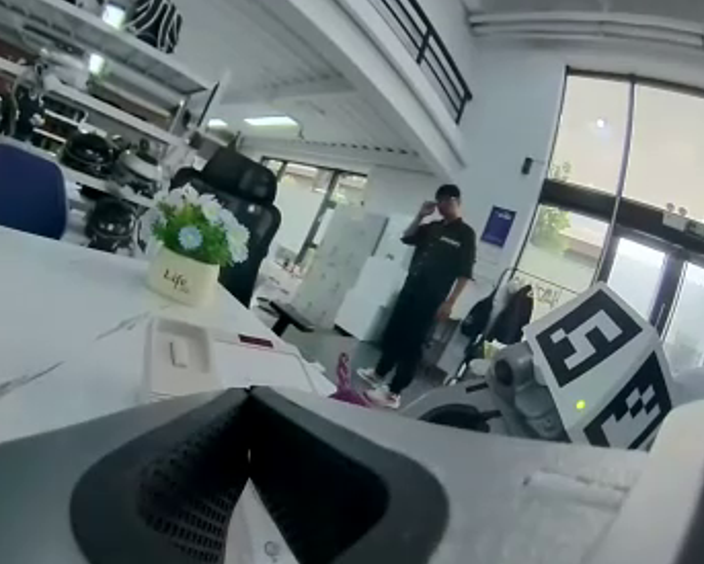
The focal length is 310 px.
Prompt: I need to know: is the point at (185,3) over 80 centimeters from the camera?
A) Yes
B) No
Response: A

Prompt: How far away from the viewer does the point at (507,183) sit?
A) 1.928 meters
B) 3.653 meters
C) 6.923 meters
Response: B

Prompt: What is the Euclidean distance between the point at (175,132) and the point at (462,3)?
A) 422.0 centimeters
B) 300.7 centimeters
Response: A

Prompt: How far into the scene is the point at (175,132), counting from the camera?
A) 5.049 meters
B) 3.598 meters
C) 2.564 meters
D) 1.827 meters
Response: D

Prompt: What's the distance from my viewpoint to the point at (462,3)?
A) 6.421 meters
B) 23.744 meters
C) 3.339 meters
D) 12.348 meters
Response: C

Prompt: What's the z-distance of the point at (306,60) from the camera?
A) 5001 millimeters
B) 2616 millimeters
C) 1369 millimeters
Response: B

